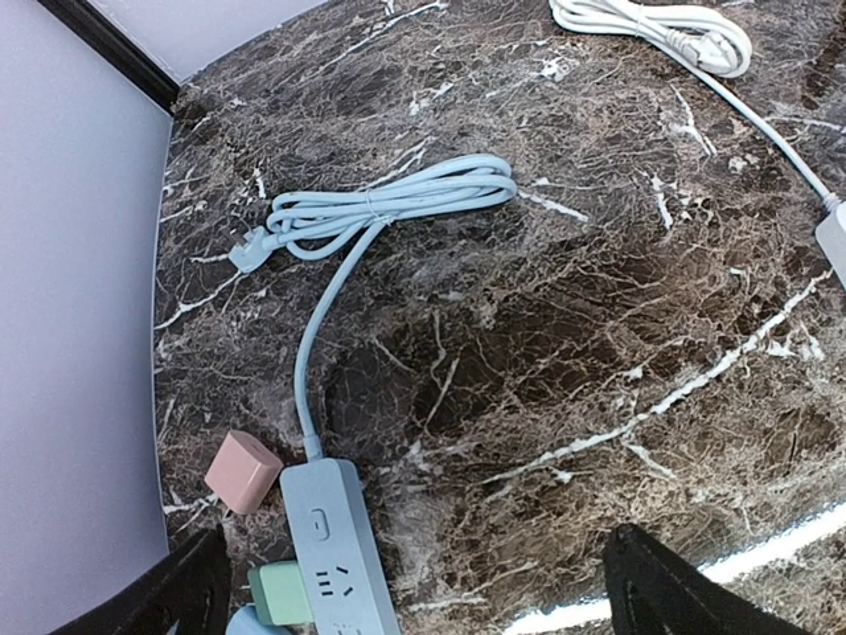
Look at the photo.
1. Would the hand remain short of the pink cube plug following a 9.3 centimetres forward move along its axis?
Yep.
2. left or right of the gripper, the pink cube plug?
Left.
